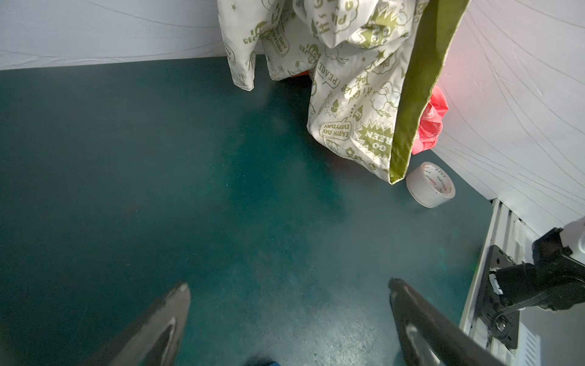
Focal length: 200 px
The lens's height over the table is 29 cm.
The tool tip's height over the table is 19 cm.
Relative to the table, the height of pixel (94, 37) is 3 cm.
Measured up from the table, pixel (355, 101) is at 15 cm.
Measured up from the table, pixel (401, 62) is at 22 cm.
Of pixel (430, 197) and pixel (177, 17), pixel (430, 197) is lower.
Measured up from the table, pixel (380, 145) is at 13 cm.
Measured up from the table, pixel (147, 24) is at 6 cm.
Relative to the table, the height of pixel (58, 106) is 0 cm.
